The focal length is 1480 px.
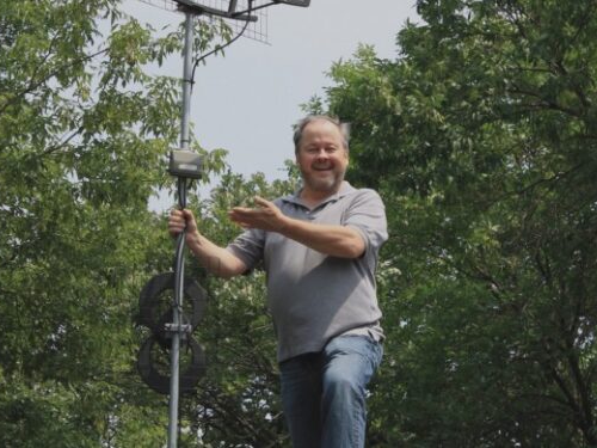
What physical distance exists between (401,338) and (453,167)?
637 cm

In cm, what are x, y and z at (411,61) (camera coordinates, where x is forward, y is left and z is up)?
(1649, -126, 181)

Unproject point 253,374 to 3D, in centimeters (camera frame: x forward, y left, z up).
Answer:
(2407, 73, -245)

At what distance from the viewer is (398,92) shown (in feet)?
53.1

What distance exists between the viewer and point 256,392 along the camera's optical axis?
24.4m

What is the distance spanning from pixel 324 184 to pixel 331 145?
143mm

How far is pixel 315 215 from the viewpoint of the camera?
4501 millimetres

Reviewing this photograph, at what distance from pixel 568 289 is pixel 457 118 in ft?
8.47

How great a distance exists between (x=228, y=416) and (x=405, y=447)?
5207mm

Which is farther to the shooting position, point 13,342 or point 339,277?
point 13,342

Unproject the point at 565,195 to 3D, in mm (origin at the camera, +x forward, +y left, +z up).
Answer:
(15974, -2880, 309)

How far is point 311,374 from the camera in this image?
4.33 m

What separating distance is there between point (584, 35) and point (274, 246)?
11.6m

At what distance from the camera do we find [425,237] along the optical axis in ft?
68.5

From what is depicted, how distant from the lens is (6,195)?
1693 centimetres

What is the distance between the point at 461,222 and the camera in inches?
764

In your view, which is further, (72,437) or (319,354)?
(72,437)

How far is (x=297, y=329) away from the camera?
14.1 feet

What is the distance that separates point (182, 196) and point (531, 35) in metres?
10.7

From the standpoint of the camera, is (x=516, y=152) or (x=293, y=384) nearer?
(x=293, y=384)

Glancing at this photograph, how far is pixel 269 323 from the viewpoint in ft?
73.0
